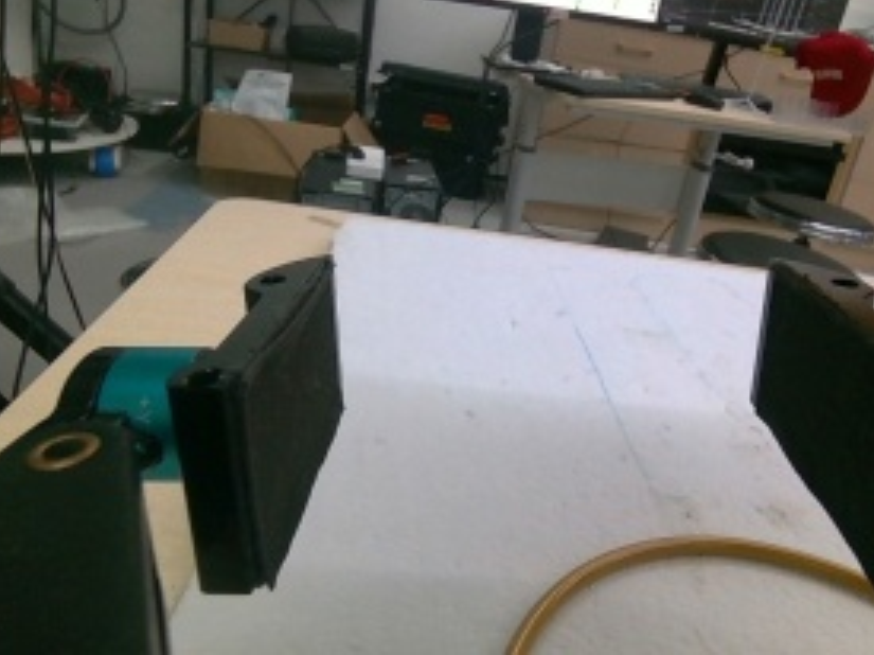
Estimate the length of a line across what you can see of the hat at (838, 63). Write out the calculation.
Real span: about 19.6 cm
Endpoints: (825, 32), (856, 106)
Span in pixels = sqrt((856 - 825)^2 + (106 - 32)^2) = 80 px
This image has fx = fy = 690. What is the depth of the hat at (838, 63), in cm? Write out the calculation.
Depth = focal length * real span / span in pixels = 690 * 19.6 / 80 = 169.1 cm
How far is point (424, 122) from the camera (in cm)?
276.0
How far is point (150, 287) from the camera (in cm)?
36.6
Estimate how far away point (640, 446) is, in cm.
26.3
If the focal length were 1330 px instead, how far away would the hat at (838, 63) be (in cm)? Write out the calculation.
Depth = focal length * real span / span in pixels = 1330 * 19.6 / 80 = 325.9 cm
